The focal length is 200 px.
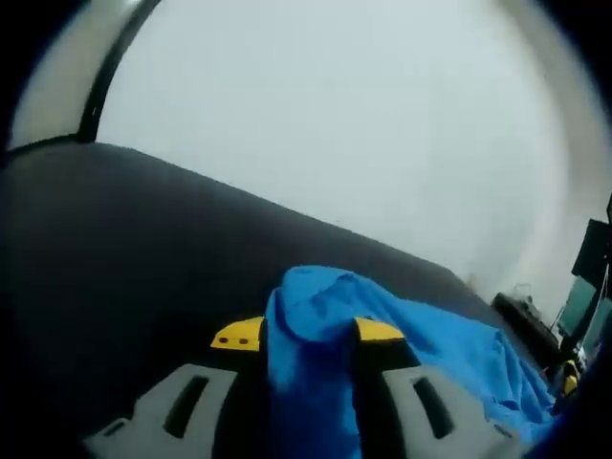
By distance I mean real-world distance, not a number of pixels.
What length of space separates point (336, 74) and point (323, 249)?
0.36 meters

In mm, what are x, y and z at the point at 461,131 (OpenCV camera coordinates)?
(418, -271, 391)

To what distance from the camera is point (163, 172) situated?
291 mm

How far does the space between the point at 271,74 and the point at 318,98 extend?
0.11m

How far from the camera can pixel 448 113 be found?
37.0 centimetres

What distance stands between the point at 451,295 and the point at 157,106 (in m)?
0.80

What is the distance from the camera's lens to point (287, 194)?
42.5cm

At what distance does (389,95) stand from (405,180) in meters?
0.21

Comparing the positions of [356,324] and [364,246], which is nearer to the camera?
[356,324]

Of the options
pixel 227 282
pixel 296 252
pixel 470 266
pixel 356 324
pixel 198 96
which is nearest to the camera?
pixel 356 324

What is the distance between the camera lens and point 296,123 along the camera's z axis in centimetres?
36.7

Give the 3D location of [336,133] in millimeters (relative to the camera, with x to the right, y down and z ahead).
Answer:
(54, -199, 382)

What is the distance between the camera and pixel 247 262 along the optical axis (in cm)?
19.4

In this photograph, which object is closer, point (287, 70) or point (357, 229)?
point (287, 70)

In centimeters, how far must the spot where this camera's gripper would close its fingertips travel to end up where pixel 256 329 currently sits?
4.2

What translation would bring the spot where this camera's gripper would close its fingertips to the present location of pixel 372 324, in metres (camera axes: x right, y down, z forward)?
(0.035, -0.001, -0.030)

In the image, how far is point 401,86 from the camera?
34.3 centimetres

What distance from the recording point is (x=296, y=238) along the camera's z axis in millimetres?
295

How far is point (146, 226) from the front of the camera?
0.15m

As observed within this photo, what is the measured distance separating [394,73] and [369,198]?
0.32m

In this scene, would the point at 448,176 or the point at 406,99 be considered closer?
the point at 406,99

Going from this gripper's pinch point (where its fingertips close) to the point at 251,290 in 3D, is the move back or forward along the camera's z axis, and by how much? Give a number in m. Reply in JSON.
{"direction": "forward", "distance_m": 0.039}

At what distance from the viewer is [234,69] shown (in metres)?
0.30

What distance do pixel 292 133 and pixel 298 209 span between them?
165 millimetres

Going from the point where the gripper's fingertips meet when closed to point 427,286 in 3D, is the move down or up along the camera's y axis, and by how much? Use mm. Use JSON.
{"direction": "down", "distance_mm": 63}

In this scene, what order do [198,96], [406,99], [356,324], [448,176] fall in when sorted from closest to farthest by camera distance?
[356,324]
[198,96]
[406,99]
[448,176]

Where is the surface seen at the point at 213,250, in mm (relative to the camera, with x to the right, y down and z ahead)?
(-96, 20, 185)
